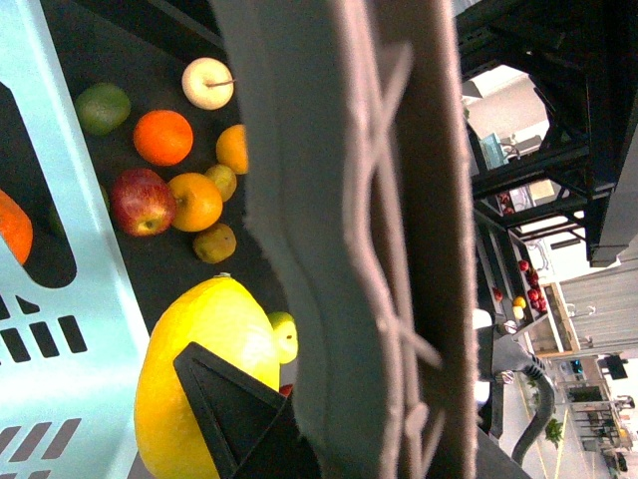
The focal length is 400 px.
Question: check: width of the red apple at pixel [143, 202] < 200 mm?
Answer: Yes

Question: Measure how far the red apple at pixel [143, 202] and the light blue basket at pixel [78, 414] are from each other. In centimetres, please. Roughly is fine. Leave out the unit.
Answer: 28

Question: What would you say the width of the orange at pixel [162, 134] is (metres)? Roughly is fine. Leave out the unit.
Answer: 0.07

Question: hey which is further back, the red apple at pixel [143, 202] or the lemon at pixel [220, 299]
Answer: red apple

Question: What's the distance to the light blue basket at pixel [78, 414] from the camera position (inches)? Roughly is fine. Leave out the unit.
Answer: 9

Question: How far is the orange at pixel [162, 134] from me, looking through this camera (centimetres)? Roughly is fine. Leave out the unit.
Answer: 52

